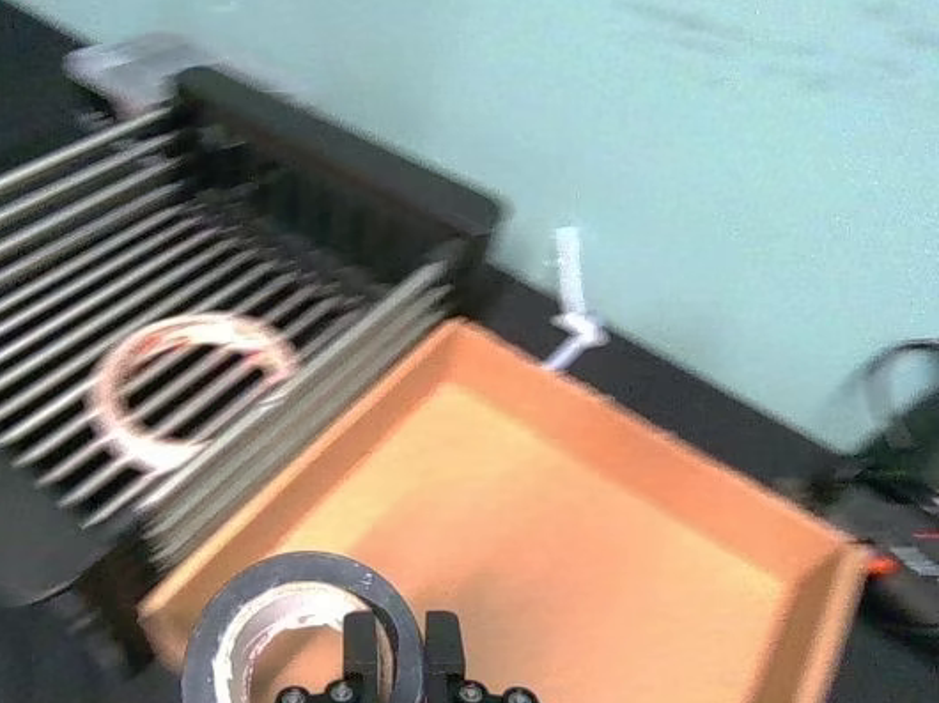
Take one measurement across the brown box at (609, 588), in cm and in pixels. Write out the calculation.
Physical size ≈ 21.3 cm
Opposite edges: (275, 480), (834, 661)
Size in pixels = √((834 − 275)² + (661 − 480)²) = 588 px
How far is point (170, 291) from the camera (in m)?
0.394
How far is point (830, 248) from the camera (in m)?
0.314
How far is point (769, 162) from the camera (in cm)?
31.0
